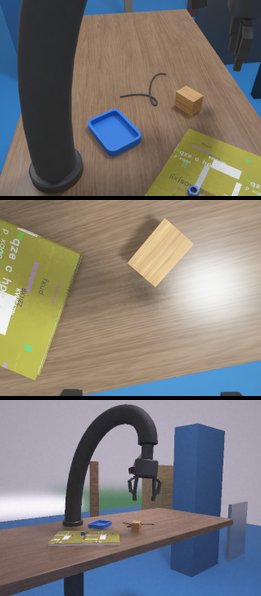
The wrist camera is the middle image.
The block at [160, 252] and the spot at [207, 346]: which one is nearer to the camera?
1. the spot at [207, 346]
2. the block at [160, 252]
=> 2.
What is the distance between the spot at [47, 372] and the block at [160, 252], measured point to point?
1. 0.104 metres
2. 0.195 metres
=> 2.
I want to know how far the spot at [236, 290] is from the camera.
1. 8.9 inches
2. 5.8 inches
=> 1.
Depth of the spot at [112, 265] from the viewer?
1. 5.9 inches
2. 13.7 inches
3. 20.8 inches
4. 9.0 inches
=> 4.
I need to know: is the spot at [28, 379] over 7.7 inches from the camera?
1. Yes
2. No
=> 1.
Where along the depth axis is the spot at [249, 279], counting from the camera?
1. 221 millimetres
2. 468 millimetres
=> 1.
